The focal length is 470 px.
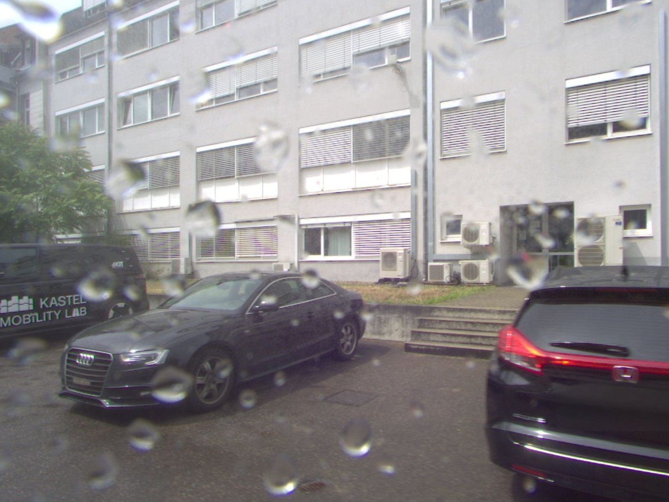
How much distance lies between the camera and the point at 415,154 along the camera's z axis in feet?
47.3

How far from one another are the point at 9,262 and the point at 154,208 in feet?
37.4

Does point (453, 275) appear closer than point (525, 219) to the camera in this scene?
Yes

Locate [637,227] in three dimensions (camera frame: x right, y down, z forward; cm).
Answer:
(747, -56, 1131)

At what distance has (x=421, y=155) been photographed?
14320 mm

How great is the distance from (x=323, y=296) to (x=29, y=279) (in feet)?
19.1

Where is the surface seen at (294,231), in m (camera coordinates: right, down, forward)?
(-1.41, -0.66, 16.95)

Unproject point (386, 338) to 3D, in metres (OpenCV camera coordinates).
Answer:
(0.97, 1.57, 8.78)

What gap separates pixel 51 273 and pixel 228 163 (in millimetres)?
10239

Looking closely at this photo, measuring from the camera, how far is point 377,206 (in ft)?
49.5

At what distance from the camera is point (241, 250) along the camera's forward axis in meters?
18.5

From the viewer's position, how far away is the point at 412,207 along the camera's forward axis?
569 inches

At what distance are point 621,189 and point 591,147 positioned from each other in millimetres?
1259

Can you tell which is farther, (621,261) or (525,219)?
(525,219)

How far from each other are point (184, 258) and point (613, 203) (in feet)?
49.8

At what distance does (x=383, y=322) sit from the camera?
8829 mm

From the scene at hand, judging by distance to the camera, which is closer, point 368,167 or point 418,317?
point 418,317

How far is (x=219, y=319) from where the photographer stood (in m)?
5.36

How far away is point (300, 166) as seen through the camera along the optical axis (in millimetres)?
16852

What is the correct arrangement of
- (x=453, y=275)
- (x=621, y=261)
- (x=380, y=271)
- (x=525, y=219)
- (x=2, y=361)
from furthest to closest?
(x=525, y=219) > (x=380, y=271) > (x=453, y=275) > (x=621, y=261) > (x=2, y=361)

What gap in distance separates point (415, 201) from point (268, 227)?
601 centimetres

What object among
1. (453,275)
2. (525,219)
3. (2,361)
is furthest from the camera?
(525,219)

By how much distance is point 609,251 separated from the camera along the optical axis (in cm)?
1100
